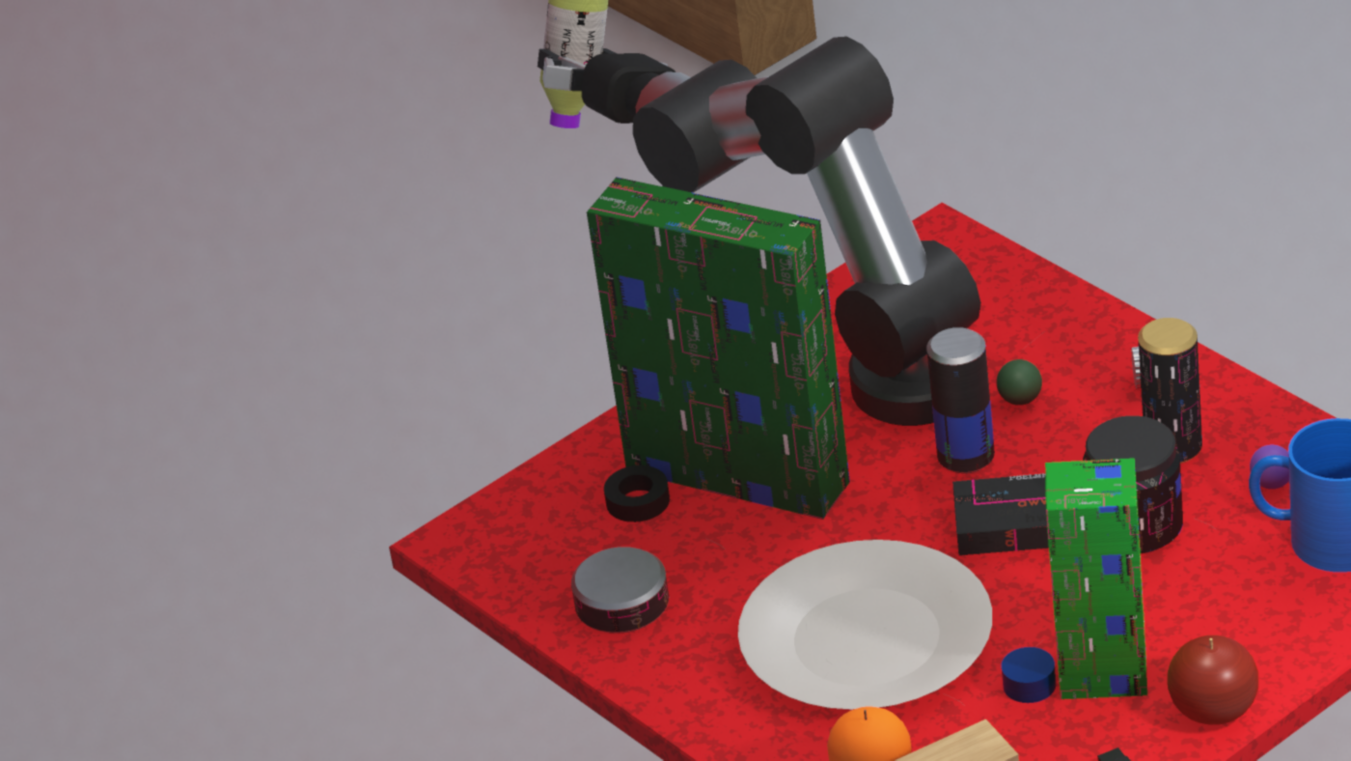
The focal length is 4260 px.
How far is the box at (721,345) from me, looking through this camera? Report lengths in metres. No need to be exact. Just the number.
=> 3.8
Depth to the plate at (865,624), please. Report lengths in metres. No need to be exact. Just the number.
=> 3.7
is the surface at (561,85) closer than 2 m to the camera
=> no
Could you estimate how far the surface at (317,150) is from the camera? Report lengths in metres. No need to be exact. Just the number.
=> 5.6
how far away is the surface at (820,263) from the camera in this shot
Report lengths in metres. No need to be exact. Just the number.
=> 3.7
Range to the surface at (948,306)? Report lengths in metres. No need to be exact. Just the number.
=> 3.9
